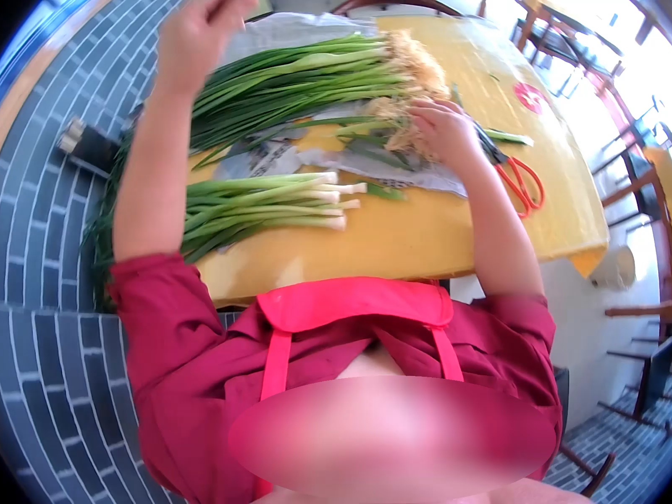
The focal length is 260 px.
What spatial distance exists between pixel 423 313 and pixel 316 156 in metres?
0.284

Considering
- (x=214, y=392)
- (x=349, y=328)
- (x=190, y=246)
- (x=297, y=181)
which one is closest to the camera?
(x=214, y=392)

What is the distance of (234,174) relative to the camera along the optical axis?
43.6 cm

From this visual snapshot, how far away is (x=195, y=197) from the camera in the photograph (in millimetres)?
379

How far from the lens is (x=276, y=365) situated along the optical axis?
0.194 m

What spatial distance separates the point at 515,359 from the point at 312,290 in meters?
0.242

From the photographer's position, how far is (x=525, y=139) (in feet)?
1.100

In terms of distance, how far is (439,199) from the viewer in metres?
0.364

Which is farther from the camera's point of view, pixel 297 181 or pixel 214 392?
pixel 297 181

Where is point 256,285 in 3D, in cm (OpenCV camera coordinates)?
(-15.9, 6.6, 49.5)

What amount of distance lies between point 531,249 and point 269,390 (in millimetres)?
345

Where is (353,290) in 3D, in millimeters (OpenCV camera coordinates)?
(19, 42, 282)

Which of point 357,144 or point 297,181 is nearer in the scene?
point 297,181

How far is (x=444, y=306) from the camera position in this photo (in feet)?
0.891

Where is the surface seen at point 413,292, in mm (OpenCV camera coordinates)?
(90, 48, 289)

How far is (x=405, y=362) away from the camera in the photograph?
0.677 ft

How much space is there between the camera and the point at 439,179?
36.4 cm

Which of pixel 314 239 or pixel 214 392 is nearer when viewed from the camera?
pixel 214 392

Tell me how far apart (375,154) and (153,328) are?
0.388 meters

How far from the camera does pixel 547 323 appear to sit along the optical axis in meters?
0.234

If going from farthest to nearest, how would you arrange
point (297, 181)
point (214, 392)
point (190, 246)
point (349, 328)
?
point (190, 246)
point (297, 181)
point (349, 328)
point (214, 392)

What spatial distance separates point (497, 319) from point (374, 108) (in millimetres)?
376

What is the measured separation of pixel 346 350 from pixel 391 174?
0.271 m
